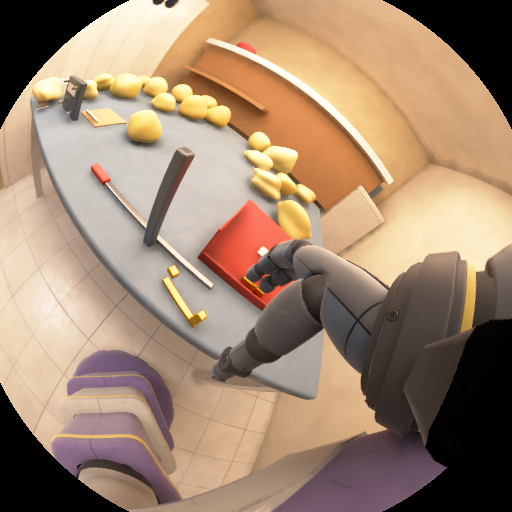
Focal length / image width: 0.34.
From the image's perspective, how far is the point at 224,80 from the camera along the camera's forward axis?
118.8 centimetres

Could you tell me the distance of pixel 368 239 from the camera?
1655 millimetres

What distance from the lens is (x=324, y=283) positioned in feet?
0.224

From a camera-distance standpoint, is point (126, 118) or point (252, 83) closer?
point (126, 118)

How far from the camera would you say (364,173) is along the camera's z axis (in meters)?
1.416

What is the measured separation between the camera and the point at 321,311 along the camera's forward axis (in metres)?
0.061

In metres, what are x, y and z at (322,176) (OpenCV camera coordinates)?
(0.704, -0.842, 1.597)

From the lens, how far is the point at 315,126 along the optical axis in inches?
51.69

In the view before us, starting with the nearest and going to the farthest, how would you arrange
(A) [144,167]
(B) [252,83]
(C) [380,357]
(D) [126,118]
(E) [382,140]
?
1. (C) [380,357]
2. (A) [144,167]
3. (D) [126,118]
4. (B) [252,83]
5. (E) [382,140]

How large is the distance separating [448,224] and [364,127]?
1466 millimetres

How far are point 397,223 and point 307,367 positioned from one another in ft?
5.825

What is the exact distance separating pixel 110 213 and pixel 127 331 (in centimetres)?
86.1

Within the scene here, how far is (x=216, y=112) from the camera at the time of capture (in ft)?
3.142

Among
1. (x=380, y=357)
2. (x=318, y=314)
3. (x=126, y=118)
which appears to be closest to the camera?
(x=380, y=357)

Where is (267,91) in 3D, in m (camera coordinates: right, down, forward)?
(0.119, -1.705, 1.202)

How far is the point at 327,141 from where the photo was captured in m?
1.367

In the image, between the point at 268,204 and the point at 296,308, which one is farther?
the point at 268,204

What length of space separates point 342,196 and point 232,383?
6.247ft

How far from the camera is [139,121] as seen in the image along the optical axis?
1.199ft

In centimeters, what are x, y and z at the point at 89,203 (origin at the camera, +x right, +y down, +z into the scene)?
(-37.3, -11.8, 24.3)

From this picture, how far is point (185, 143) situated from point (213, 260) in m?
0.646

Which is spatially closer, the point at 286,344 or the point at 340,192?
the point at 286,344

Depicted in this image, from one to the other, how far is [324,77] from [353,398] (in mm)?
3056
